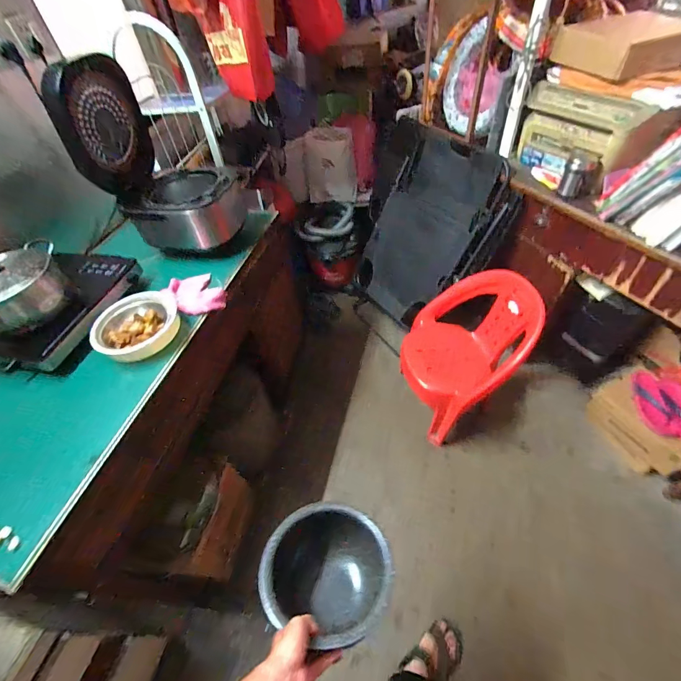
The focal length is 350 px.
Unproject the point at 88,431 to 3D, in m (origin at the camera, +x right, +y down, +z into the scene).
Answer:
(-0.713, 0.259, 0.985)

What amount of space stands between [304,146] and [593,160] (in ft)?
4.624

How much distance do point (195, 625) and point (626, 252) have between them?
1.921 m

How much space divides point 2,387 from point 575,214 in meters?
1.753

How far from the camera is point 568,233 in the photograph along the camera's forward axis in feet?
4.227

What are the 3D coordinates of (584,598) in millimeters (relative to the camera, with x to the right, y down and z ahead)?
(861, 911, 1228)

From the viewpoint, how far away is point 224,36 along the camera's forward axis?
4.028ft

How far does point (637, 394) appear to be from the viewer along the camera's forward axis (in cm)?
142.2

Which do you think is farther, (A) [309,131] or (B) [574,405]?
(A) [309,131]

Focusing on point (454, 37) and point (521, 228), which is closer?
point (521, 228)

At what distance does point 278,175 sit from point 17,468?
1711 millimetres

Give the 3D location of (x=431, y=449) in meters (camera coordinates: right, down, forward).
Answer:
(0.397, 0.476, 1.521)

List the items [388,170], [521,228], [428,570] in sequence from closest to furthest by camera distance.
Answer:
[428,570], [521,228], [388,170]

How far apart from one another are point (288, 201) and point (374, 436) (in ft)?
4.640

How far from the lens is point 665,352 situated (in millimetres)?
1485

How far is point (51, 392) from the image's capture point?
885mm

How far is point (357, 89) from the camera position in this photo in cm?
213.8

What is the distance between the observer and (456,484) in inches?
56.06

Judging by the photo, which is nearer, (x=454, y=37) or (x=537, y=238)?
(x=537, y=238)

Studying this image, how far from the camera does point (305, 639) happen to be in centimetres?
50.7

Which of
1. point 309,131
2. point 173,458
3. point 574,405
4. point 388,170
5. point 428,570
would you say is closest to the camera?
point 173,458

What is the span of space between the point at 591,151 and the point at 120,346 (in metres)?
1.641

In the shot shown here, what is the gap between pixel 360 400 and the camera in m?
1.678
